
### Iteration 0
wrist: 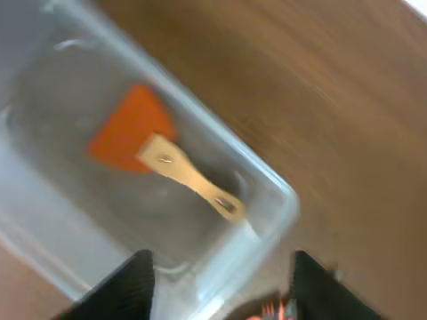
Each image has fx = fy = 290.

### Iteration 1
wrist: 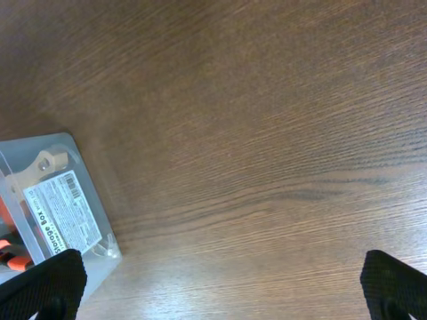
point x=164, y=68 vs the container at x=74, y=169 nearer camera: Point x=164, y=68
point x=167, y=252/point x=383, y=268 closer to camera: Point x=383, y=268
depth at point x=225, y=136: 261 millimeters
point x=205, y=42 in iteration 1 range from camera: 243 millimeters
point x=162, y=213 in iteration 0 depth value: 330 millimeters
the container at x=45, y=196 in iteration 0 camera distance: 331 millimeters
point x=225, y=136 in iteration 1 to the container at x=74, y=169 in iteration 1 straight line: 169 millimeters
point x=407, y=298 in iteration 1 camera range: 71 millimeters
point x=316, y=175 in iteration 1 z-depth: 243 millimeters
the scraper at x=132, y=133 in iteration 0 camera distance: 326 millimeters
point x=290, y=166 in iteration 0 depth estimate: 331 millimeters
